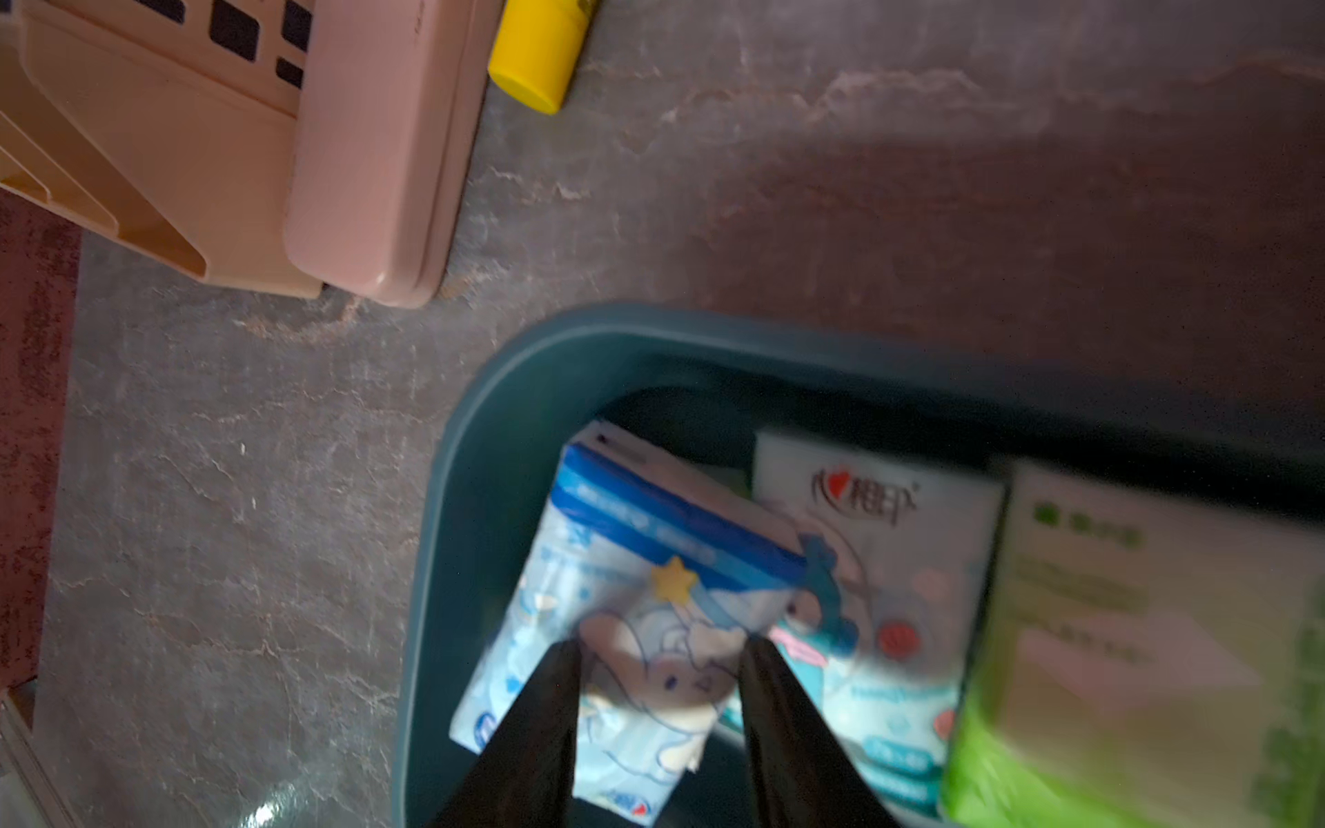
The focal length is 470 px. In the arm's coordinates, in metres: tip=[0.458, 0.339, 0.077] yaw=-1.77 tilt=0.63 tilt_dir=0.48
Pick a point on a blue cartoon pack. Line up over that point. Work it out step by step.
Blue cartoon pack: at (664, 570)
Going straight down, the gripper lands at: (656, 670)
Offset right in the picture ≈ 0.003 m
Offset up in the picture ≈ 0.021 m
Picture right, in the arm's axes = (cos(yaw), sin(yaw)) = (cos(-1.77), sin(-1.77)) = (-0.198, -0.980)
Picture up, in the arm's axes = (-sin(yaw), cos(yaw)) = (0.980, -0.198)
Move = offset right × picture right + offset up × picture up = 0.003 × (-0.198, -0.980) + 0.021 × (0.980, -0.198) = (0.020, -0.007) m
Goal = tip + move = (0.458, 0.339) + (0.020, -0.007) = (0.478, 0.332) m
Length of the move = √(0.020² + (-0.007)²) = 0.021 m
Lined up before the move (within 0.02 m)? 0.021 ≥ 0.02, so no
